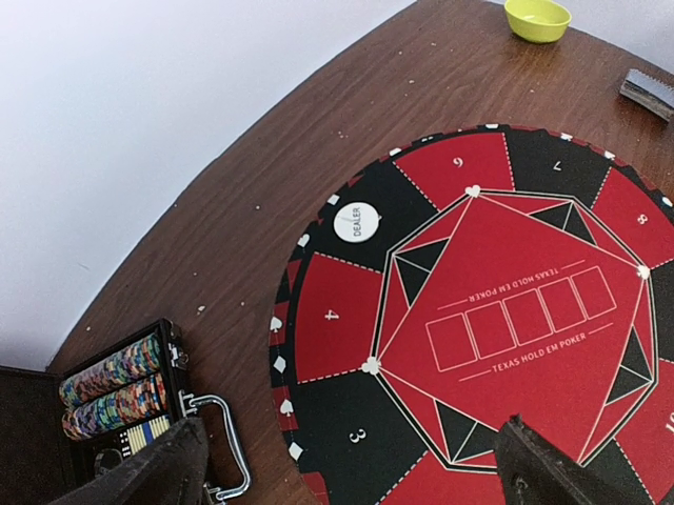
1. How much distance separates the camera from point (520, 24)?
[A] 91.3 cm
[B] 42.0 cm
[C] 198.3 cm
[B]
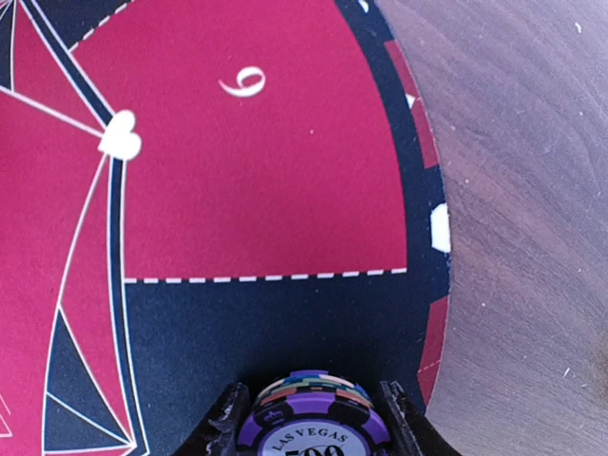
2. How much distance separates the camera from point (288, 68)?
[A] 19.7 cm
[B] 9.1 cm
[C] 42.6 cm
[B]
